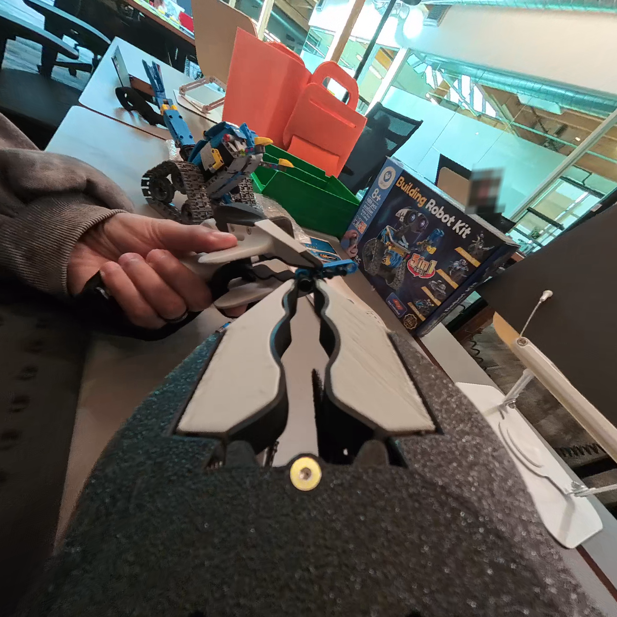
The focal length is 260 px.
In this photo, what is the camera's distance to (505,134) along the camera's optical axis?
11.857 feet

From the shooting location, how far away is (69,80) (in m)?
2.10

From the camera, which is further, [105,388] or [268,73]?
[268,73]

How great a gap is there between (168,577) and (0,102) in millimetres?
1263

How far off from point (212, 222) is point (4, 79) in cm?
130.6

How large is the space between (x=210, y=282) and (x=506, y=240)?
0.43m

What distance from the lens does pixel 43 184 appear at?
0.20m

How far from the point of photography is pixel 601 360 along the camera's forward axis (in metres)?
0.32

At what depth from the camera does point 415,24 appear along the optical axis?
4472 mm

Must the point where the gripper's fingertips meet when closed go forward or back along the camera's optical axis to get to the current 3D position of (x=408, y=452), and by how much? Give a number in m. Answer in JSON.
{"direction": "back", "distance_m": 0.094}

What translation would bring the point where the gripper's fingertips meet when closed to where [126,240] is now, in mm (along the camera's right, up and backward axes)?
(-143, 39, -53)

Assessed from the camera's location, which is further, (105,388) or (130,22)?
(130,22)

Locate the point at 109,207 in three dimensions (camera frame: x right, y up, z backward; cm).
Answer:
(-18.4, 9.3, -23.9)

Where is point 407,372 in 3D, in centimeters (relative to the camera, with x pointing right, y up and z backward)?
(3.0, -1.9, -7.9)

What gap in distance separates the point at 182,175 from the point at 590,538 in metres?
0.74

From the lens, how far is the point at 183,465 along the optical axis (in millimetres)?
56

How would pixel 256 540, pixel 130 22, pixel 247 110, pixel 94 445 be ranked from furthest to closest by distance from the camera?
pixel 130 22, pixel 247 110, pixel 94 445, pixel 256 540

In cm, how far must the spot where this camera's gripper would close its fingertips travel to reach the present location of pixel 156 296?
11.8

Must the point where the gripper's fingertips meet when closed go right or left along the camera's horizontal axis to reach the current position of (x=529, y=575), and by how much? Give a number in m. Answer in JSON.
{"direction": "right", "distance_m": 0.035}

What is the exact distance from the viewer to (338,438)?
0.08 meters

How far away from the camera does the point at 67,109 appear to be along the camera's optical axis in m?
0.93

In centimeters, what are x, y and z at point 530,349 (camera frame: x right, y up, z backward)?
(30.0, -5.6, -35.0)

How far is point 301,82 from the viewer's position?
2.041 ft

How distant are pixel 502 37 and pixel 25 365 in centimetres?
561.9

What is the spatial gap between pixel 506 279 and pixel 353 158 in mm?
1163

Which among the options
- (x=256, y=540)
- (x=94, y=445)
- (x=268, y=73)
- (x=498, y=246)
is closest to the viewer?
(x=256, y=540)

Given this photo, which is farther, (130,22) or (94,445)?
(130,22)
